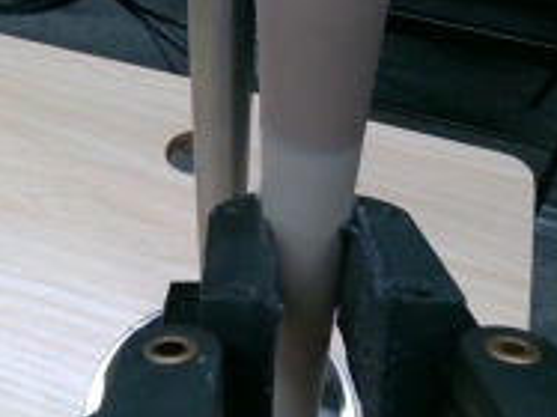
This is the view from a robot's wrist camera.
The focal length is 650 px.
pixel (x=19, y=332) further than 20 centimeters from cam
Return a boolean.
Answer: True
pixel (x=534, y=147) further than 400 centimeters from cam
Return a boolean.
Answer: False
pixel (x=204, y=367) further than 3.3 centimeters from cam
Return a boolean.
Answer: True
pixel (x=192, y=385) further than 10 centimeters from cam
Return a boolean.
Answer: False
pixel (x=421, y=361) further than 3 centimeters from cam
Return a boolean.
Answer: True
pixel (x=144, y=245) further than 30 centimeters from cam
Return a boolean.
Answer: True
